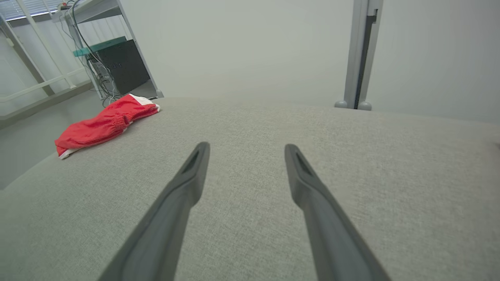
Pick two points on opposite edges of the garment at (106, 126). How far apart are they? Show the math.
Actual span ≈ 6.2 cm
Edges: (99, 113), (113, 138)
Span in pixels = √((113 − 99)² + (138 − 113)²) = 29 px
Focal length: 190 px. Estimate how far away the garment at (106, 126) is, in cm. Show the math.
Distance = focal length × actual span / span in pixels = 190 × 6.2 / 29 = 40.6 cm
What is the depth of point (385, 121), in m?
0.31
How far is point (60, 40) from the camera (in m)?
2.29
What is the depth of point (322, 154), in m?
0.26
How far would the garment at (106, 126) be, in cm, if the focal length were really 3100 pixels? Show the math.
Distance = focal length × actual span / span in pixels = 3100 × 6.2 / 29 = 662.8 cm
